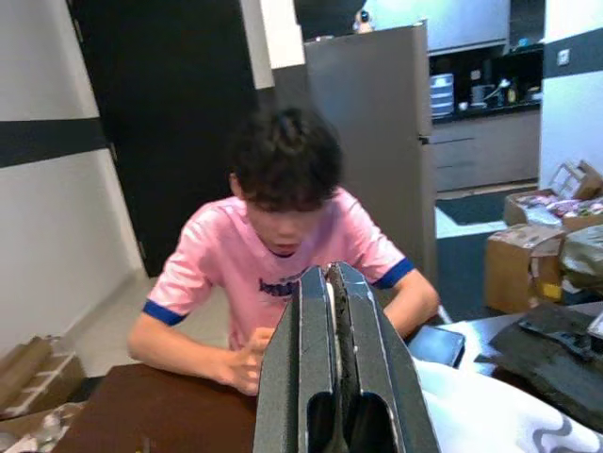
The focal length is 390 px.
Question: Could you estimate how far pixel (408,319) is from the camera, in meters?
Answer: Approx. 0.618 meters

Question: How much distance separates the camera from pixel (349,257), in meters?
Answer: Approx. 0.763 meters

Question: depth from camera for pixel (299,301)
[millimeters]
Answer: Approx. 89 millimeters

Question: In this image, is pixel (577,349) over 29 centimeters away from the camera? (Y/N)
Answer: Y

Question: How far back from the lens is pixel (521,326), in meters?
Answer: Approx. 0.573 meters

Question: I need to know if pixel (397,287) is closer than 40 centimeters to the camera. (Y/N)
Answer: N

